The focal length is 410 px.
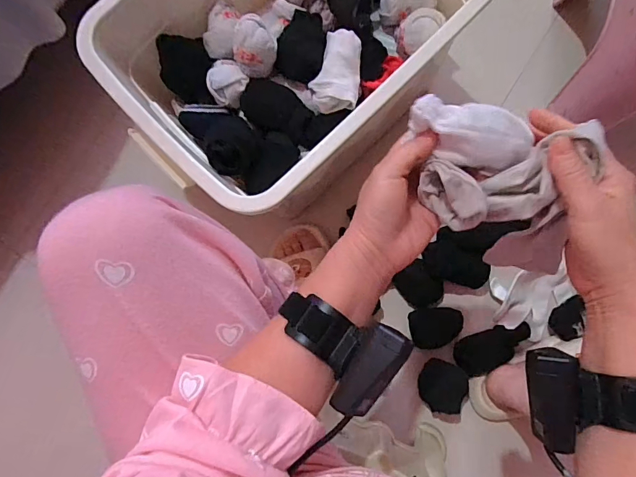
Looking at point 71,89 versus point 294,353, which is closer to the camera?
point 294,353

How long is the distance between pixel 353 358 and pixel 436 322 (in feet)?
1.378

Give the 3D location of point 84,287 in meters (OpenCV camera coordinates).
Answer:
(-0.153, 0.032, 0.285)

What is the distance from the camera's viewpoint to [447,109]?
0.315 metres

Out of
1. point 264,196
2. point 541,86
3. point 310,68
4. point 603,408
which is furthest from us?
point 541,86

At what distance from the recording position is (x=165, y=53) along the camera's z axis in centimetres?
60.1

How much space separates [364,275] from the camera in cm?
32.0

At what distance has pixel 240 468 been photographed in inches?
10.24

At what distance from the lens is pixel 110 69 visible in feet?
1.701

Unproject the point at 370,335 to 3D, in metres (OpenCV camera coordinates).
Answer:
(0.040, 0.073, 0.301)

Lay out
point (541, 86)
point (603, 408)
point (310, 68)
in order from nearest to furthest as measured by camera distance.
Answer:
point (603, 408), point (310, 68), point (541, 86)

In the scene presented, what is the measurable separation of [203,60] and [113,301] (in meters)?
0.444

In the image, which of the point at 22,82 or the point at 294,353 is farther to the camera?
the point at 22,82

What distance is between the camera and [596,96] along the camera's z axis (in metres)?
0.616

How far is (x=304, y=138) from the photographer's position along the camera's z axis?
1.965 feet

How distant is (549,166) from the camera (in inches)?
11.64

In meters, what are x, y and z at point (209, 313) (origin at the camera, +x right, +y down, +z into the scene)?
(-0.082, 0.058, 0.322)

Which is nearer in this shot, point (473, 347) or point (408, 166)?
point (408, 166)

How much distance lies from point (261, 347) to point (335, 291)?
0.069 m

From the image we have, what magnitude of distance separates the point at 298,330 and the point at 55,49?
682 mm

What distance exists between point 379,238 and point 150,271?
6.64 inches

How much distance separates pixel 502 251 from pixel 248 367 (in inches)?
10.06

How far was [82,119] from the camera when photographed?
2.525 feet
